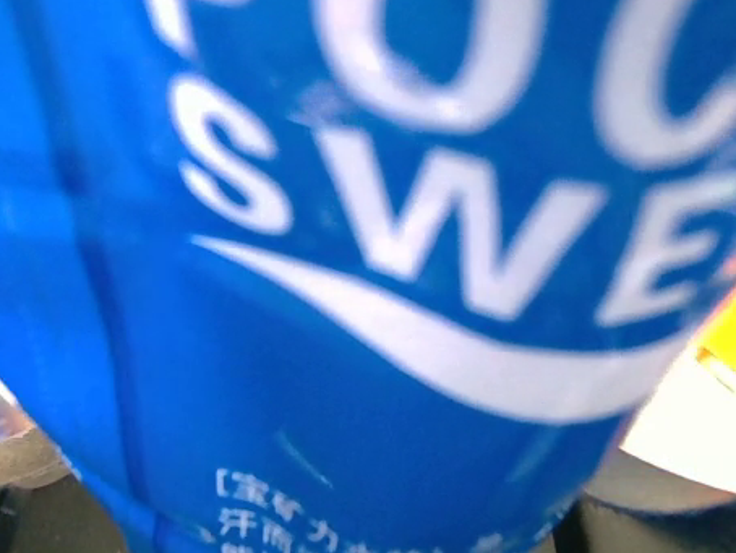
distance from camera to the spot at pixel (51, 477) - 0.076 m.
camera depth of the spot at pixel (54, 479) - 0.076 m.
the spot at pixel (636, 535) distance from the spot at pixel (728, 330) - 0.464 m.
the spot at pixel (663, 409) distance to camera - 0.452 m.
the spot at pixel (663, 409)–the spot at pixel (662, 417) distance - 0.006 m.
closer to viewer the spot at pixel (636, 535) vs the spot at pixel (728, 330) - The spot at pixel (636, 535).
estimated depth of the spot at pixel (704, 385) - 0.461 m.
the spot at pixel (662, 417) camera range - 0.450 m.
